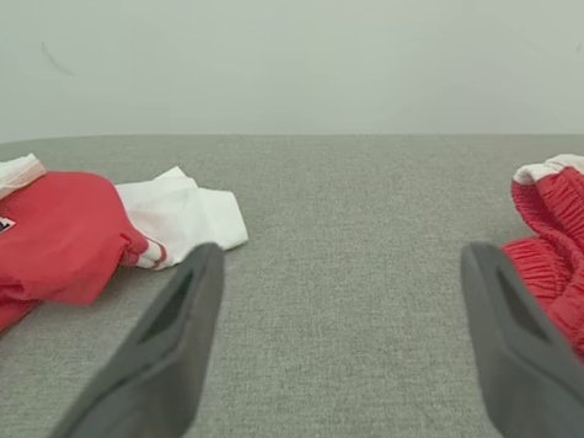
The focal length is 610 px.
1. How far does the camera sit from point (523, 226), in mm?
311
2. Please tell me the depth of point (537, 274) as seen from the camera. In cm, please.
23.5
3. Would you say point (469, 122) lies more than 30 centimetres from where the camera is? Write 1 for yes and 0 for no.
1
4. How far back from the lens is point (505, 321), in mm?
84
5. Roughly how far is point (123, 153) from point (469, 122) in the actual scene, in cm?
35.6
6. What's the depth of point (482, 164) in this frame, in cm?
38.7
